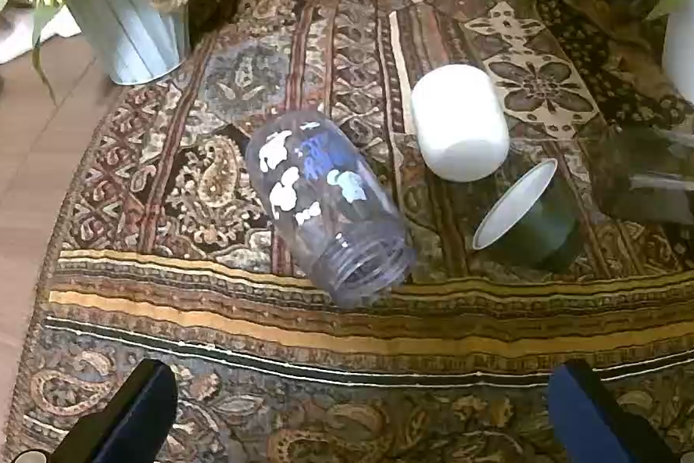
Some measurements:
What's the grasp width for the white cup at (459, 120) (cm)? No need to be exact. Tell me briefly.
Roughly 6 cm.

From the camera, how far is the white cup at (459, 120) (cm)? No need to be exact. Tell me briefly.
32 cm.

